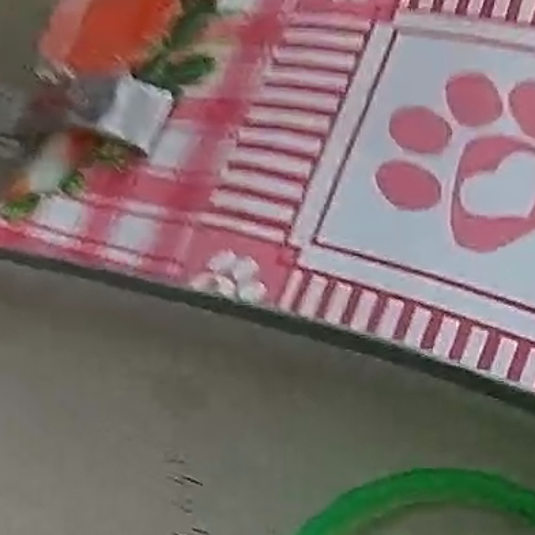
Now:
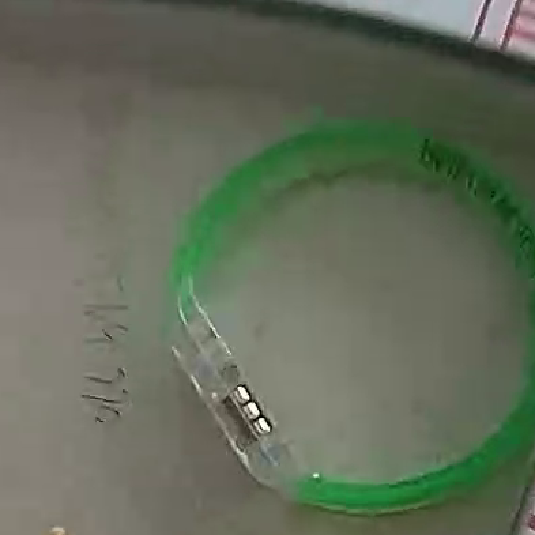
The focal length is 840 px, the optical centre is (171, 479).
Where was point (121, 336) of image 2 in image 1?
out of view
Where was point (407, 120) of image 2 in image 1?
[494, 454]
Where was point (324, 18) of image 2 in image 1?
[398, 355]
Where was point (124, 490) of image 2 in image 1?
out of view
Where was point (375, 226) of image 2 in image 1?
out of view
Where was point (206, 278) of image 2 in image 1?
out of view
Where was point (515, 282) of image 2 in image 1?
out of view
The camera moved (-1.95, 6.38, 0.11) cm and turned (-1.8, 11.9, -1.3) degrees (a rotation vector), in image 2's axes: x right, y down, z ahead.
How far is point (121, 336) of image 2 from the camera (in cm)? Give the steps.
Match in image 1: out of view, so can't triangulate
Depth ≈ 17.7 cm
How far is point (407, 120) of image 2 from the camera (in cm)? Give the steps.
Match in image 1: (494, 454)
Lens distortion: too large to triangulate
Depth ≈ 15.3 cm
